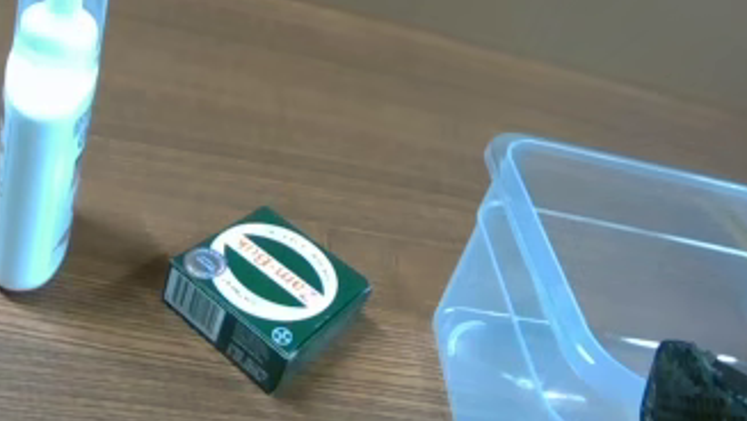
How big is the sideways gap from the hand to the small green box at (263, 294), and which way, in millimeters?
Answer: left 12 mm
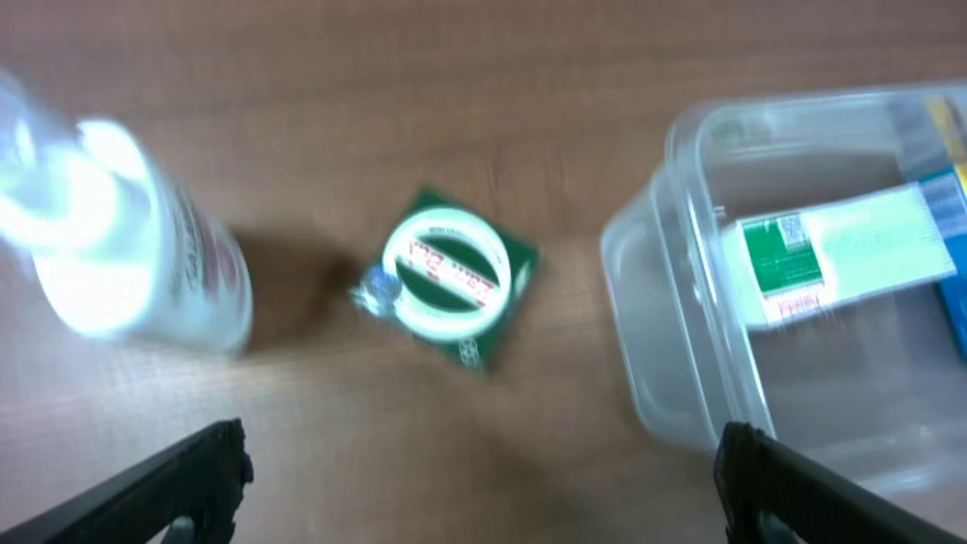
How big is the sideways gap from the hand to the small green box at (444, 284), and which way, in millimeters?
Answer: left 16 mm
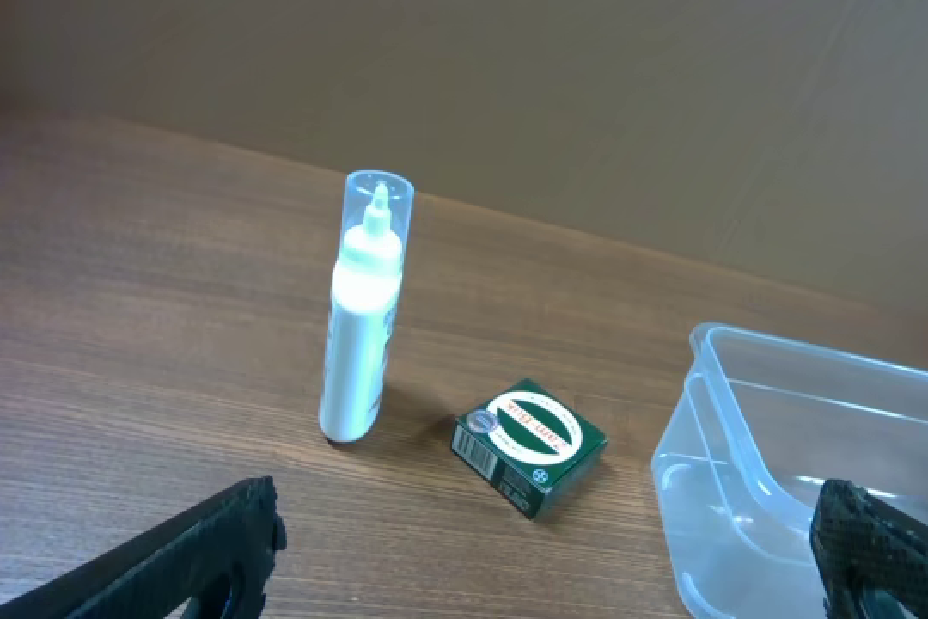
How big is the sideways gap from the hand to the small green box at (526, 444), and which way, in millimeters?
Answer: left 12 mm
